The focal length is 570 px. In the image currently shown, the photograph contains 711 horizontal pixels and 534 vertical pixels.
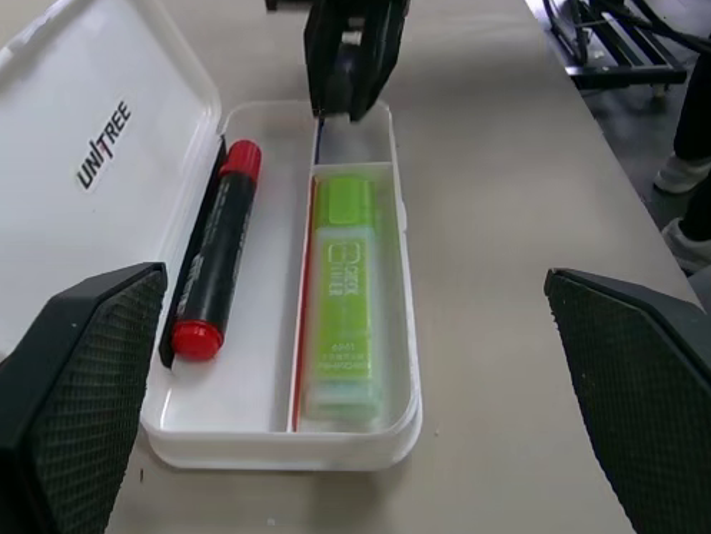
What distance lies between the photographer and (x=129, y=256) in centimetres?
17.9

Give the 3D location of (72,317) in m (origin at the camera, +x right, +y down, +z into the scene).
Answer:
(-0.036, 0.006, 0.070)

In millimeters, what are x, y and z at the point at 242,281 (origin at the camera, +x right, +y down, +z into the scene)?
(-43, 5, 213)

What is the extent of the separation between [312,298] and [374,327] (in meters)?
0.024

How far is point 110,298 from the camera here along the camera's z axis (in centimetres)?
7.8

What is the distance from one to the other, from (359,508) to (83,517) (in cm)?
10.2

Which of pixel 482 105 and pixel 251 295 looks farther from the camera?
pixel 482 105

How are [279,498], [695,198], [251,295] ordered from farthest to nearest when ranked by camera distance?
[695,198] → [251,295] → [279,498]

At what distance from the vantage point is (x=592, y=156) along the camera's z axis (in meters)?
0.268

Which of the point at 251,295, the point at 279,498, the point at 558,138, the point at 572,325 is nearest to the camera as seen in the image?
the point at 572,325

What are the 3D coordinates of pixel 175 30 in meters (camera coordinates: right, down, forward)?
(-0.078, -0.102, 0.235)

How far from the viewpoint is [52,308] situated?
0.073 metres

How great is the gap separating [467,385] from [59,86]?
160 mm

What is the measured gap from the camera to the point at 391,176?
0.243 meters

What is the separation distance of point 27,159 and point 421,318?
135mm

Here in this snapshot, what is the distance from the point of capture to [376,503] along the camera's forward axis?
0.513 feet

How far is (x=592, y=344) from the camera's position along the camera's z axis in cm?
9.0

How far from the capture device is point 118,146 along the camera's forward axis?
0.188 meters

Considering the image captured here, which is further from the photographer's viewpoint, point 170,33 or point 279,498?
point 170,33

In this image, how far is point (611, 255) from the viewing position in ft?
0.724

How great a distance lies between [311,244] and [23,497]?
0.162 metres

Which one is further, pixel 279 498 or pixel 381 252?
pixel 381 252

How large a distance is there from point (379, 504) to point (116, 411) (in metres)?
0.099
